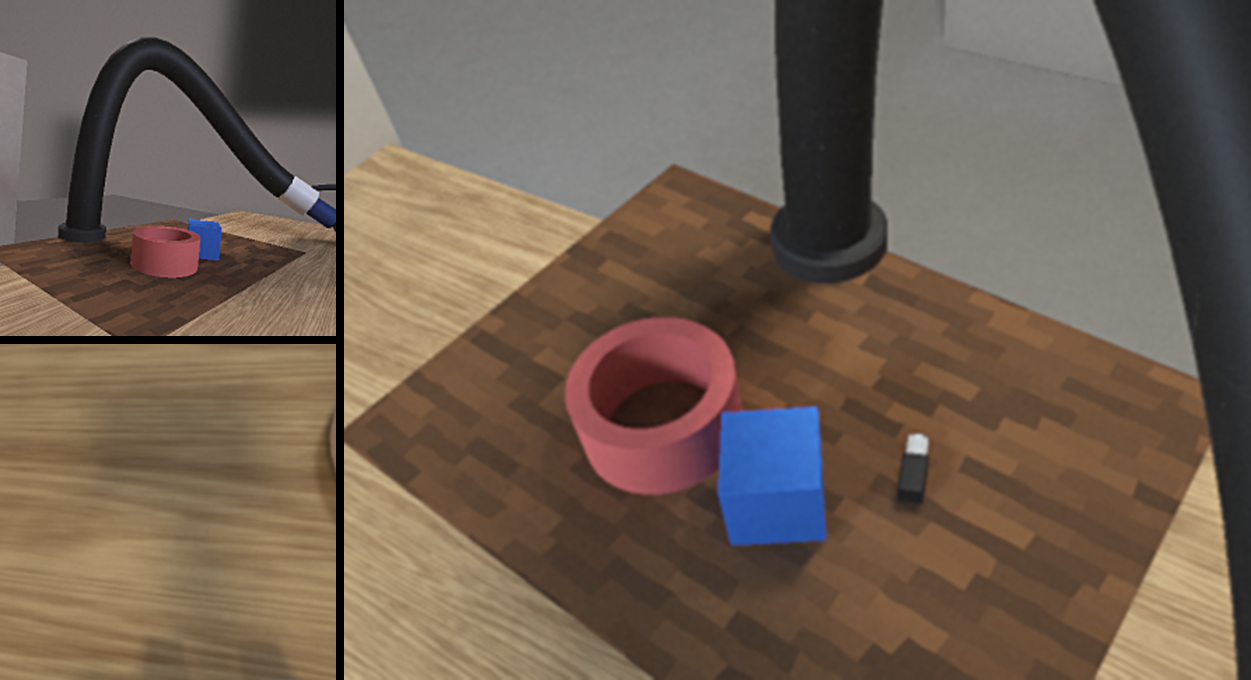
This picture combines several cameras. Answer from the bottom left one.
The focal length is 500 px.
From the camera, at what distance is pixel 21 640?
125 millimetres

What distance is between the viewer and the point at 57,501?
154 millimetres

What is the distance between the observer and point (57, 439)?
174 mm

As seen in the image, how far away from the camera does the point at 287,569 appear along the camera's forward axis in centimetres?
12.5

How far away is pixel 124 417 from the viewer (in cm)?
17.5

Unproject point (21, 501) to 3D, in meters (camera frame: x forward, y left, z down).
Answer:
(0.157, 0.046, -0.003)

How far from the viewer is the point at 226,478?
149 millimetres

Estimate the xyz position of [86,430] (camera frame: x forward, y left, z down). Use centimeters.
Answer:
(17.4, 2.8, -2.8)

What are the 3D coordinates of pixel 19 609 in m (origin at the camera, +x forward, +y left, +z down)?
(0.131, 0.039, 0.026)

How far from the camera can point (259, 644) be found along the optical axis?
114 millimetres

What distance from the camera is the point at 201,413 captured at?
0.17m

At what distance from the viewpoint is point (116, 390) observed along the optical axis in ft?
0.61
